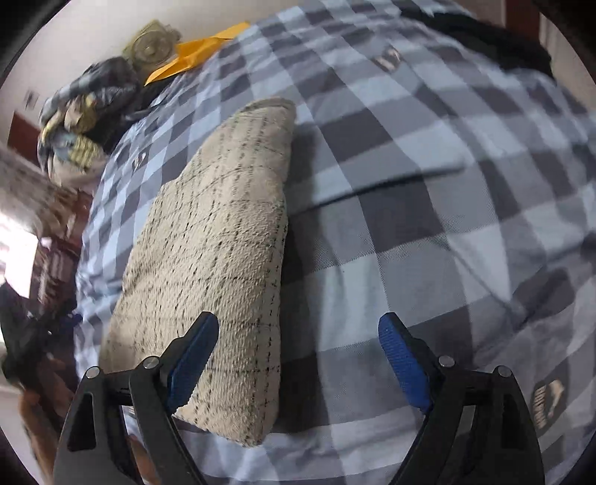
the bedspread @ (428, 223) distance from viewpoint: 14.2 centimetres
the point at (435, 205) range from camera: 14.2 centimetres
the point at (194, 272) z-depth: 15.5 centimetres
